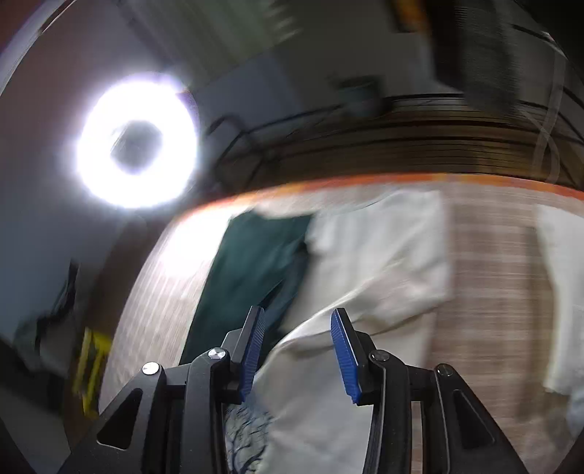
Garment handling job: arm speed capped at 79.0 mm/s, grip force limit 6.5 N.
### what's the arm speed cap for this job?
The arm speed is capped at 79.0 mm/s.

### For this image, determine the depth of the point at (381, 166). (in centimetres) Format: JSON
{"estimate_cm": 77.2}

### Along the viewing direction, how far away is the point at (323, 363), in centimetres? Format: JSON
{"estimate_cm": 17.7}

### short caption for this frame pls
Robot gripper reaching over clothes laid out on a checked cover.

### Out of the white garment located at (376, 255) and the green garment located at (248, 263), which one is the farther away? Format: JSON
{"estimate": "green garment"}

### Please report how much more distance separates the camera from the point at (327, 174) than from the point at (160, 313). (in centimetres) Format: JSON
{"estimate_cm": 52.9}

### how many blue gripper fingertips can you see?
There are two blue fingertips.

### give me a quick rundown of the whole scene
A gripper is held over a bed-like surface with a checked cover and some clothes spread on it, including dark green and white pieces. A bright ring of light glows at the left, and the background is dark and blurry.

